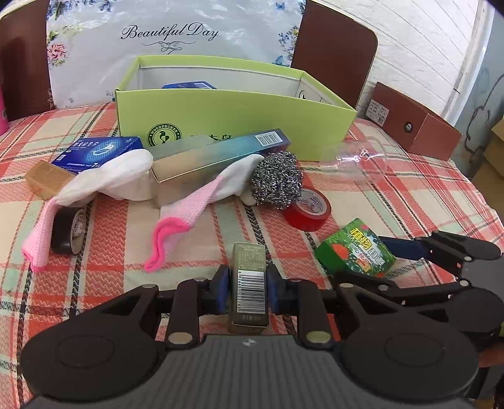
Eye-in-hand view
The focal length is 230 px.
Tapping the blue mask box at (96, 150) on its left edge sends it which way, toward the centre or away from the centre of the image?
Toward the centre.

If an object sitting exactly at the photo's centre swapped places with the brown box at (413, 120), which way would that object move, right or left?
Right.

